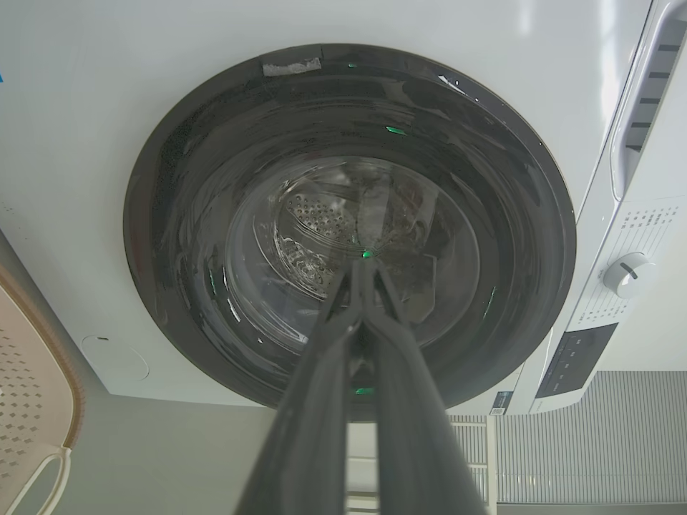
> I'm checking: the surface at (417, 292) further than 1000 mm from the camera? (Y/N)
N
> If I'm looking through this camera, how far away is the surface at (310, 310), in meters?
0.521 m or so.
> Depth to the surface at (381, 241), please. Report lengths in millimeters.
I'd say 458 mm.
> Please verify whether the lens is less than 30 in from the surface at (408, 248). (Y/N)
Y
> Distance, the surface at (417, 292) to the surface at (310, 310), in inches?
About 6.2 in apart.
